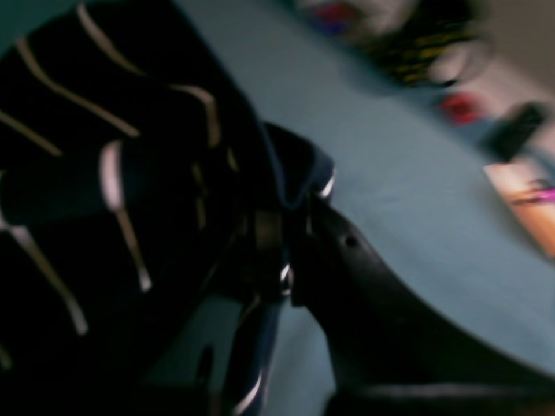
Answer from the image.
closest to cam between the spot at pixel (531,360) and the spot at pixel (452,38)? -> The spot at pixel (531,360), it seems.
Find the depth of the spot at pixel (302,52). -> 40.8 centimetres from the camera.
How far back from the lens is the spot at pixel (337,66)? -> I'd say 41.5 centimetres.
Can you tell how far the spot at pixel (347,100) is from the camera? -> It's about 39.5 centimetres away.
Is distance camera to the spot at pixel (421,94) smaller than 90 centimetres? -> Yes.
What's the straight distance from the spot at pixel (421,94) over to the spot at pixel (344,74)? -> That's roughly 11.5 centimetres.
